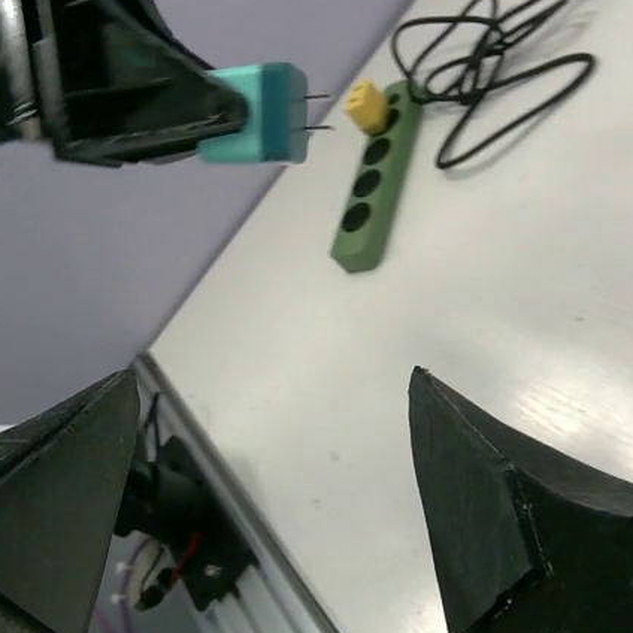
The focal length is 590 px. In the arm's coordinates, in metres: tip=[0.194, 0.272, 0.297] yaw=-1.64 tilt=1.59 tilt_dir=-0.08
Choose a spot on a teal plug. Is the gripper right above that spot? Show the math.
Teal plug: at (273, 136)
Where the gripper would land: (629, 615)
Offset right in the image ≈ -0.010 m
Offset up in the image ≈ 0.135 m
Image right, in the arm's axes = (cos(yaw), sin(yaw)) = (cos(-1.64), sin(-1.64)) = (-0.069, -0.998)
Image up, in the arm's axes = (-sin(yaw), cos(yaw)) = (0.998, -0.069)
Move = offset right × image right + offset up × image up = -0.010 × (-0.069, -0.998) + 0.135 × (0.998, -0.069) = (0.135, 0.001) m
Target = tip + move = (0.194, 0.272) + (0.135, 0.001) = (0.329, 0.273) m
Length of the move = √(0.135² + 0.001²) = 0.135 m
Lined up (within 0.02 m)? 0.135 ≥ 0.02, so no
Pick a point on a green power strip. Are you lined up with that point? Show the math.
Green power strip: at (363, 233)
Where the gripper would land: (629, 615)
Offset right in the image ≈ -0.115 m
Offset up in the image ≈ 0.358 m
Image right, in the arm's axes = (cos(yaw), sin(yaw)) = (cos(-1.64), sin(-1.64)) = (-0.069, -0.998)
Image up, in the arm's axes = (-sin(yaw), cos(yaw)) = (0.998, -0.069)
Move = offset right × image right + offset up × image up = -0.115 × (-0.069, -0.998) + 0.358 × (0.998, -0.069) = (0.365, 0.090) m
Target = tip + move = (0.194, 0.272) + (0.365, 0.090) = (0.559, 0.362) m
Length of the move = √(0.365² + 0.090²) = 0.376 m
Lined up (within 0.02 m)? 0.376 ≥ 0.02, so no
